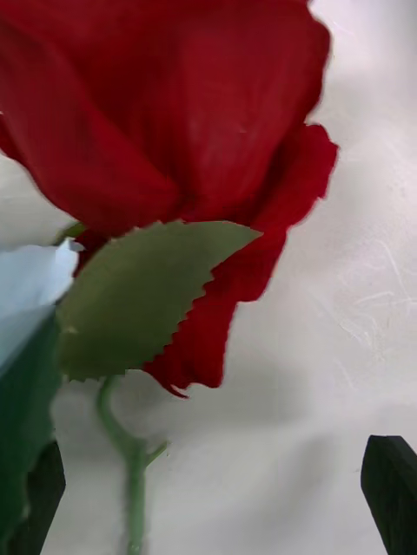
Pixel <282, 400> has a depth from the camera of 12.1 centimetres.
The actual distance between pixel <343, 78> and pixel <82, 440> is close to 14.9 centimetres.
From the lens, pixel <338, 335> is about 11.7 centimetres away.
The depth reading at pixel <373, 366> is 11.9 centimetres.
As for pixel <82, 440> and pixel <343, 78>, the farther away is pixel <82, 440>.
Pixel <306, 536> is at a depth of 13.1 centimetres.
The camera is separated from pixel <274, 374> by 11.9 centimetres.
